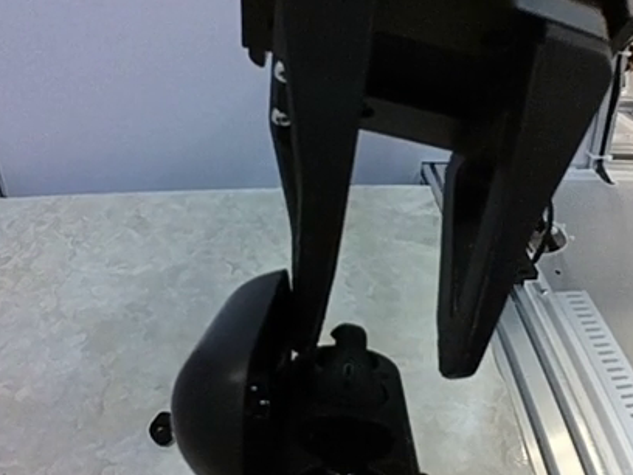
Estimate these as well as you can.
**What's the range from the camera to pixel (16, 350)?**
~46.4 cm

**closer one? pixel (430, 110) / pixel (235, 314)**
pixel (235, 314)

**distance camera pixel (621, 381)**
~40.2 cm

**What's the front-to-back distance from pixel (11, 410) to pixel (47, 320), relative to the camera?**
~10.8 cm

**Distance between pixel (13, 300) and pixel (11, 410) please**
~17.6 cm

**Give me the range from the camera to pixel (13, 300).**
~53.3 cm

